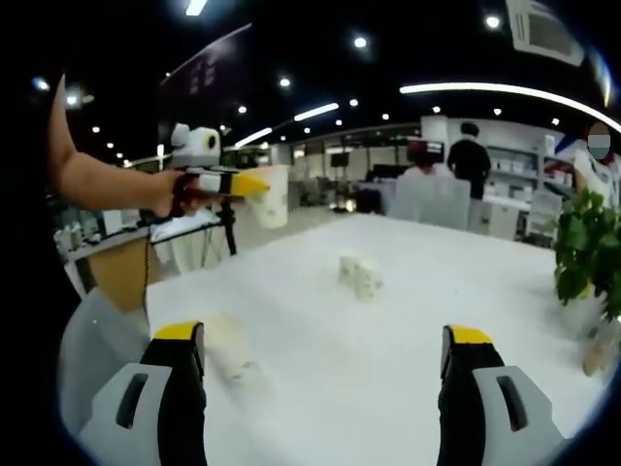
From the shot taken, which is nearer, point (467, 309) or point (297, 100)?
point (467, 309)

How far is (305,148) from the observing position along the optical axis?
572.5 cm

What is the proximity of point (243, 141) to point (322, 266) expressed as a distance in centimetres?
625.9

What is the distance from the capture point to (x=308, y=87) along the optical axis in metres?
3.328

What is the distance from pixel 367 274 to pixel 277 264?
333 mm

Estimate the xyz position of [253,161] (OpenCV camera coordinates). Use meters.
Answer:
(-2.078, -2.330, 5.918)

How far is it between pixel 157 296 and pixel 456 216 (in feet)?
4.271

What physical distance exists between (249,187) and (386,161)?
583.9 cm

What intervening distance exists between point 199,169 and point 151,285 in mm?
516

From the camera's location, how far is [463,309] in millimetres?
353

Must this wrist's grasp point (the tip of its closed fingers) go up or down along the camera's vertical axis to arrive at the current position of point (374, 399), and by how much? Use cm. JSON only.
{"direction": "down", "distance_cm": 16.6}

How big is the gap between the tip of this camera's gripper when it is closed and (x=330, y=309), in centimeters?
31.0

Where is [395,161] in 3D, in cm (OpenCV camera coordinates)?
(210.8, -208.4, 523.5)

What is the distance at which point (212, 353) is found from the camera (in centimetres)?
28.7

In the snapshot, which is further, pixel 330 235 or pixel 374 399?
pixel 330 235

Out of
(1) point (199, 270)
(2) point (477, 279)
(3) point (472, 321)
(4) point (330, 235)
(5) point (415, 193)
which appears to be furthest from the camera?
(5) point (415, 193)

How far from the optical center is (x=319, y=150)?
571.3 centimetres

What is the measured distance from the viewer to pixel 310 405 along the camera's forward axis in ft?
0.676

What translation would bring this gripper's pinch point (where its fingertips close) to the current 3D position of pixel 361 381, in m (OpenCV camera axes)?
(0.049, 0.156, 0.114)

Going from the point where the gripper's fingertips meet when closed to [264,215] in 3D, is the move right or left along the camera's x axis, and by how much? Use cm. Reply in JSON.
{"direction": "left", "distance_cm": 8.6}

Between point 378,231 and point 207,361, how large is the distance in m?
0.853

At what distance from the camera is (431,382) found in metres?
0.213

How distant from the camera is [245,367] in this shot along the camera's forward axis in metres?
0.268

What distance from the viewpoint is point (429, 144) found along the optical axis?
2479mm

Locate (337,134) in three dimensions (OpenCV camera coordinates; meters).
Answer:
(0.496, -2.958, 5.471)

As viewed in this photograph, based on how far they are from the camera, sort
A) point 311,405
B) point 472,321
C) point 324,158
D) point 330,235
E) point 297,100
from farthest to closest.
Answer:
point 324,158 > point 297,100 > point 330,235 > point 472,321 > point 311,405
